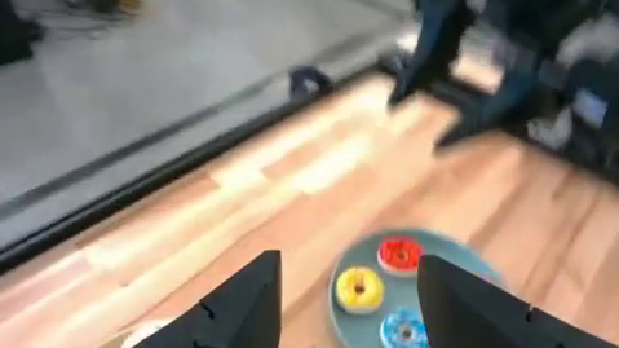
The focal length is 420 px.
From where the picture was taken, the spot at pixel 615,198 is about 561 mm away.
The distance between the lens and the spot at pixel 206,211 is 499 mm.
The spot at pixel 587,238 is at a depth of 503 mm.
